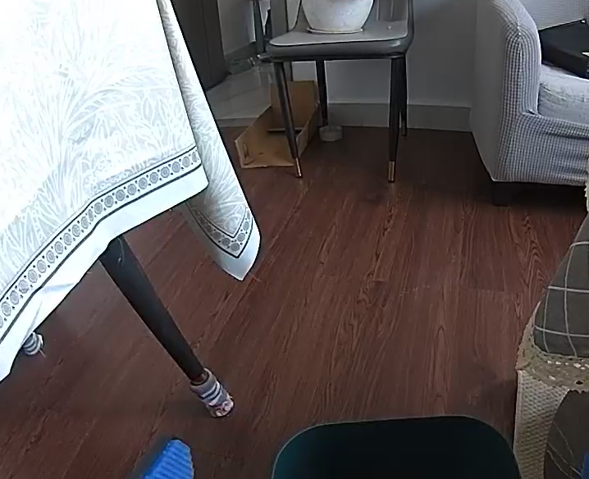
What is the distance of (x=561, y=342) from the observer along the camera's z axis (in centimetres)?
39.8

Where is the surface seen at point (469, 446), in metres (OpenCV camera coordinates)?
(0.170, 0.205, 0.448)

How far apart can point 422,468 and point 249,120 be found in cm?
188.3

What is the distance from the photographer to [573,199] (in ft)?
4.306

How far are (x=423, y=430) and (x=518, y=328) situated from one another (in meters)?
0.561

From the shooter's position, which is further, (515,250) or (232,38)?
(232,38)

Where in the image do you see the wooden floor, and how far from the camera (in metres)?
[371,291], 1.075 metres

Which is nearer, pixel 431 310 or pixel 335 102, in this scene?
pixel 431 310

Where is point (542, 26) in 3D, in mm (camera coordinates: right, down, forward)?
(759, -716, 1384)

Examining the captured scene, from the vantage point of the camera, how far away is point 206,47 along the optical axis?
2753mm

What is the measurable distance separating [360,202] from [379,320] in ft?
1.665

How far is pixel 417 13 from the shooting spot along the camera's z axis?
1.623m

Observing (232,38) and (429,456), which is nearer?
(429,456)

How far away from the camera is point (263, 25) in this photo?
3.294 metres

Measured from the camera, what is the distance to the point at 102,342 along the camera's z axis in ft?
3.467

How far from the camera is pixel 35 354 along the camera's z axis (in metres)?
1.054

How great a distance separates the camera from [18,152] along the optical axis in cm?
36.7

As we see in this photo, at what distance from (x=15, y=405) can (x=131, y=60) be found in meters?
0.811
